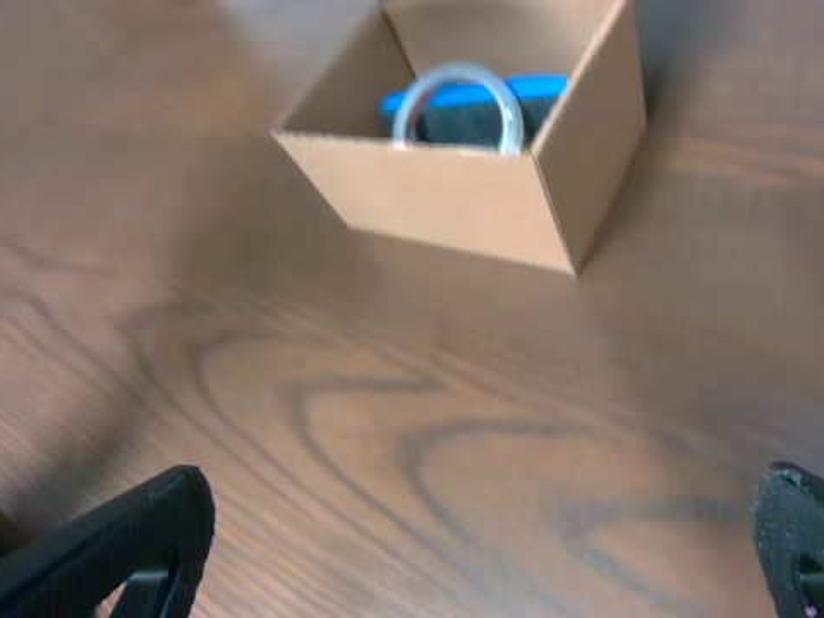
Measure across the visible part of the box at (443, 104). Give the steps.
Actual size ≈ 21.6 cm
Endpoints: (318, 78), (635, 144)
Size in the image = √((635 - 318)² + (144 - 78)²) = 324 px
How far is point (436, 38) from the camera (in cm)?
40.1
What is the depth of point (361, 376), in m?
0.352
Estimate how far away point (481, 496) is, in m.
0.285
